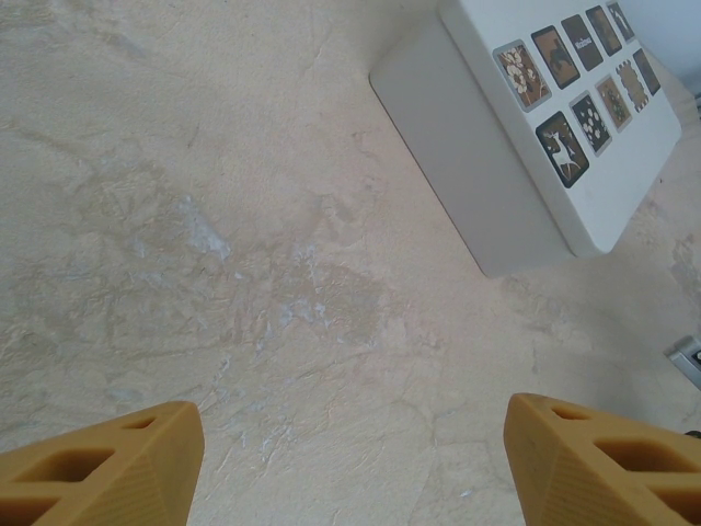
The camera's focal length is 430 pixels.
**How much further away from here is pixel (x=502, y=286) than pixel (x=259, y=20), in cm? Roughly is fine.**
about 6 centimeters

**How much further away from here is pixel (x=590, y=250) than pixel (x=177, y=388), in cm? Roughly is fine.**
about 6 centimeters

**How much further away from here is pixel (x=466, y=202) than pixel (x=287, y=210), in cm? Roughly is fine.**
about 5 centimeters

